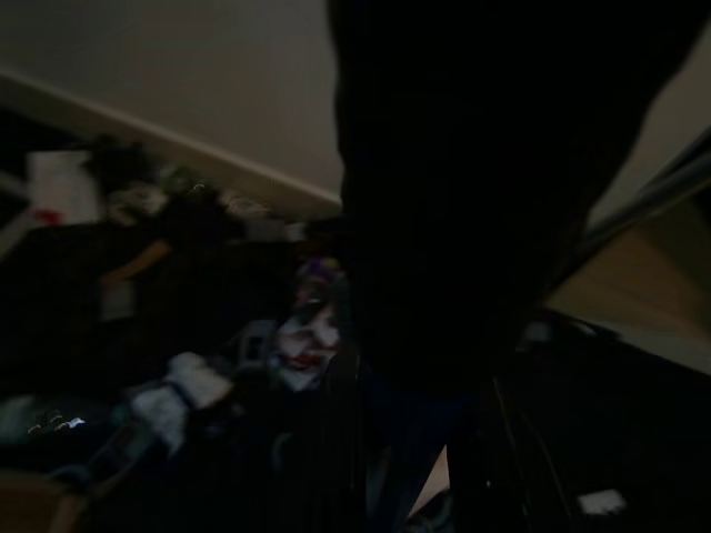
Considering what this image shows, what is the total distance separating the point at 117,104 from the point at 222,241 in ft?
1.06

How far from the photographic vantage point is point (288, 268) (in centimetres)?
81.8

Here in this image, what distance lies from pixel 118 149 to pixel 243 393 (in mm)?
510

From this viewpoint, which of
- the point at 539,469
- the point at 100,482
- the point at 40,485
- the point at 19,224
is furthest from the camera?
the point at 19,224

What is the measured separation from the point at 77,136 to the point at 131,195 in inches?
8.16

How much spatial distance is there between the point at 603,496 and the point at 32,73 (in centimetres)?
125.6

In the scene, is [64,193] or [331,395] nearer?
[331,395]

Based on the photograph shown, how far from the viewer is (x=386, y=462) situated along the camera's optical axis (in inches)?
3.12

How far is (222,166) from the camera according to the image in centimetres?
87.0

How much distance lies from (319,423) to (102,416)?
63.8 cm

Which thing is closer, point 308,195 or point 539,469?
point 539,469

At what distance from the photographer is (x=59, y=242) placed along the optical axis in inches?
28.88

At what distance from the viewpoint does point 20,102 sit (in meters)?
0.88

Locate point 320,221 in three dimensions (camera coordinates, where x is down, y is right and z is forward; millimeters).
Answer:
(-86, -77, 860)

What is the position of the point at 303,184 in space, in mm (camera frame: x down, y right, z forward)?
(-158, -110, 873)

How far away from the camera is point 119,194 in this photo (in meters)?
0.83

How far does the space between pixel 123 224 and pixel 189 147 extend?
0.617 ft

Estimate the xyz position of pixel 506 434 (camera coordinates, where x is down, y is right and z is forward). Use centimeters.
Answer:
(2.7, 2.3, 7.3)

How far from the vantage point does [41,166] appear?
2.695 ft

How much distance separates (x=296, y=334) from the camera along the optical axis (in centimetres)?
75.6

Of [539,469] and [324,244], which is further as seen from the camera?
[324,244]

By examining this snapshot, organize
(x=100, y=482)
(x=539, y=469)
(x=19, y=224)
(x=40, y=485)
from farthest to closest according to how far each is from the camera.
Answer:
(x=19, y=224) → (x=100, y=482) → (x=40, y=485) → (x=539, y=469)

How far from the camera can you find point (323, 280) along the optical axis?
77.4 centimetres
